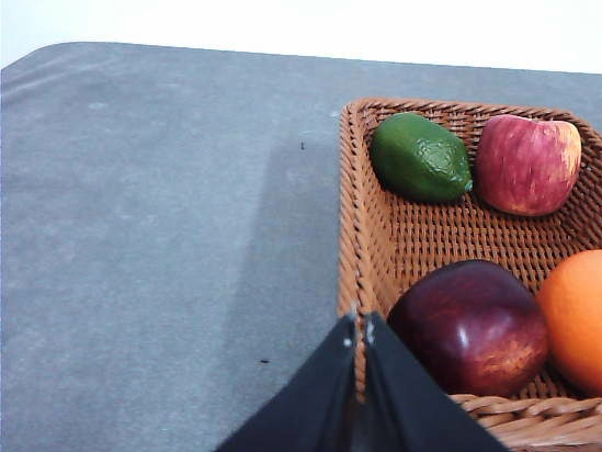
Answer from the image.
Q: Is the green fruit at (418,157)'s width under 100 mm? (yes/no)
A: yes
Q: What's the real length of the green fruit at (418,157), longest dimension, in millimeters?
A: 80 mm
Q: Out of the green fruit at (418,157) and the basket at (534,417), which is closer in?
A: the basket
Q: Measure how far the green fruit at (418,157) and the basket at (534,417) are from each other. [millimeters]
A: 210 mm
